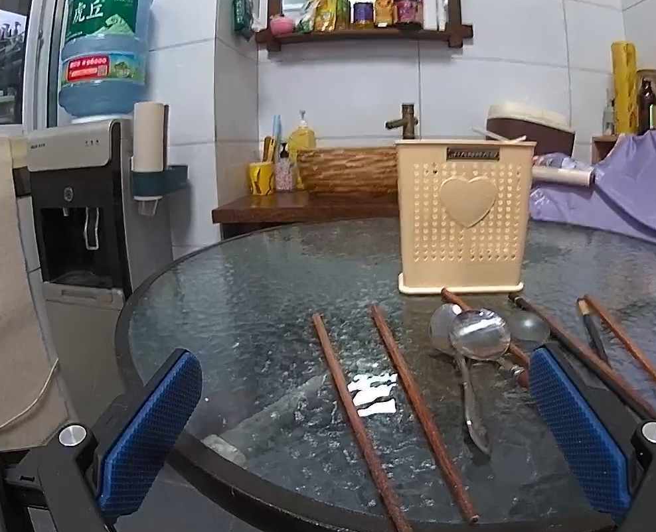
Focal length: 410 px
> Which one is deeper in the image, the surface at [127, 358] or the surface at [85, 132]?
The surface at [85, 132]
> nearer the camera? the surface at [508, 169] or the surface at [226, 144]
The surface at [508, 169]
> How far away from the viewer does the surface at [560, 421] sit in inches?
3.3 inches
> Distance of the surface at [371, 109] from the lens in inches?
54.0 inches
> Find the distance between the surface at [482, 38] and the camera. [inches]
48.8 inches
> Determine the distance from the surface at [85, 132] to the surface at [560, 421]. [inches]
40.6 inches
